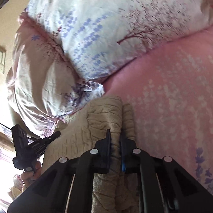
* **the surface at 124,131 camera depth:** 12.8 cm
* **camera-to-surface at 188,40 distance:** 10.1 cm
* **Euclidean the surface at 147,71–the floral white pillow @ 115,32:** 8.3 cm
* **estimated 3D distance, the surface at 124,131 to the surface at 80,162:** 7.7 cm
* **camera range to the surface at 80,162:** 6.4 cm
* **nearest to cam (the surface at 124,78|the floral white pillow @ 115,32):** the floral white pillow @ 115,32
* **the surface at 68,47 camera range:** 18.1 cm
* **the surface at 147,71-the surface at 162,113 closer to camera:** the surface at 162,113
